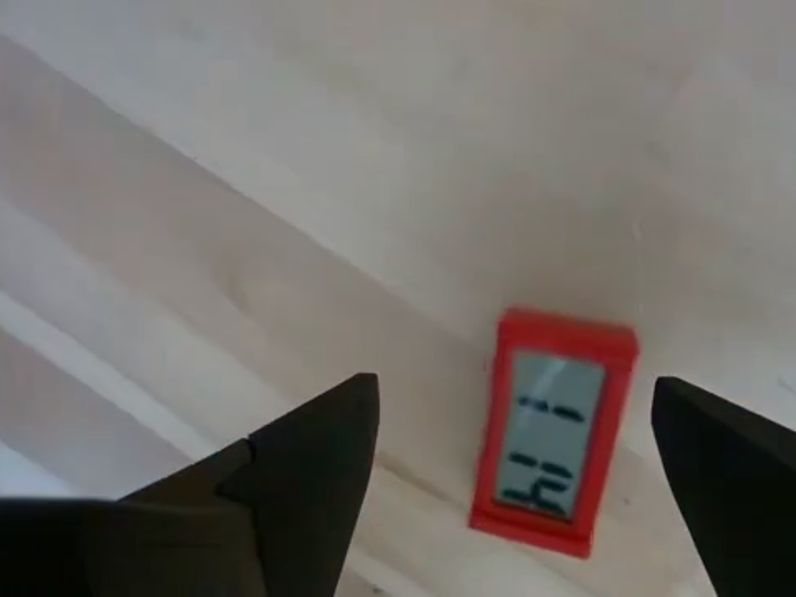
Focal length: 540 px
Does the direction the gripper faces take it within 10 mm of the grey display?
no
